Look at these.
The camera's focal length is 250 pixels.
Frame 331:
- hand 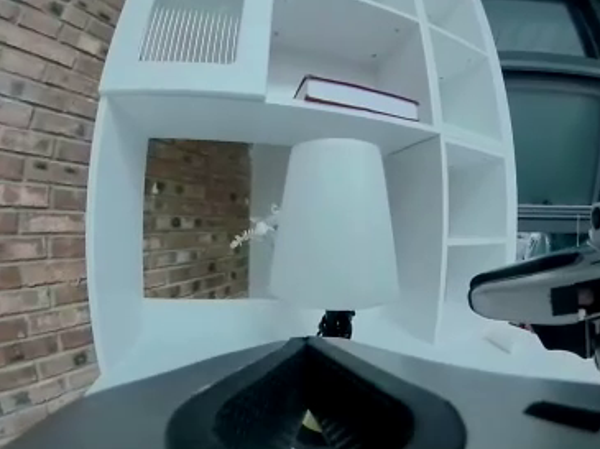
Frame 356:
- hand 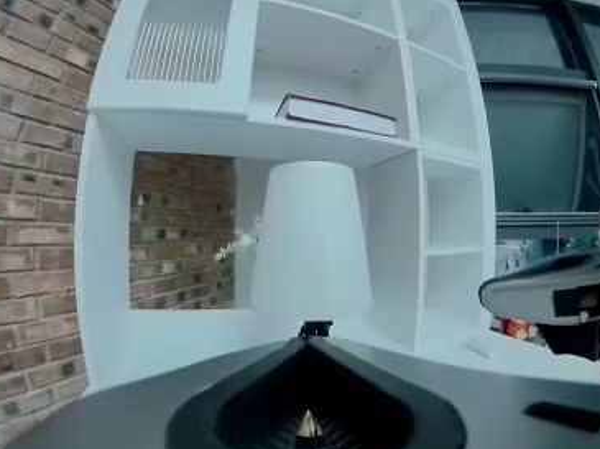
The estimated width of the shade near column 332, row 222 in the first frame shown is 118mm.
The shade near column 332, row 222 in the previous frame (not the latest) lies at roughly 234mm from the camera.
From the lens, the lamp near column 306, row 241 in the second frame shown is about 251mm away.
